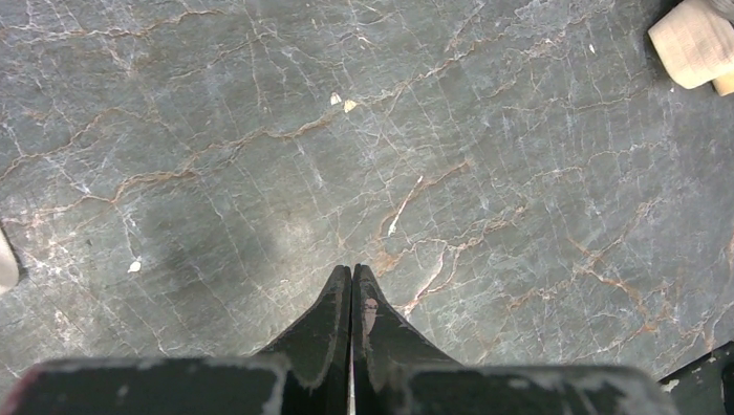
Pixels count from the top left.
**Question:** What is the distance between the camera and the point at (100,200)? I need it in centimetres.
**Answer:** 16.3

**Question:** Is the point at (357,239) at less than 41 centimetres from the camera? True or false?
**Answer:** True.

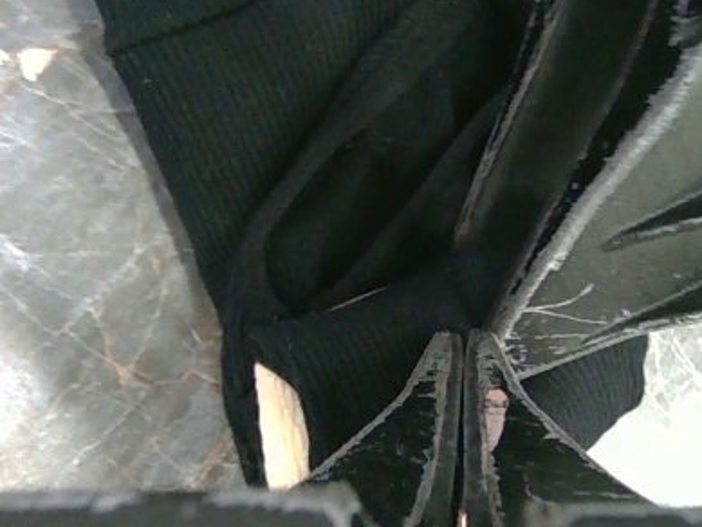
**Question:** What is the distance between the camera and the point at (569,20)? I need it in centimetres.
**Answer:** 13.7

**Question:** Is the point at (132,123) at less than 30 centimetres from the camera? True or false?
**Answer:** True.

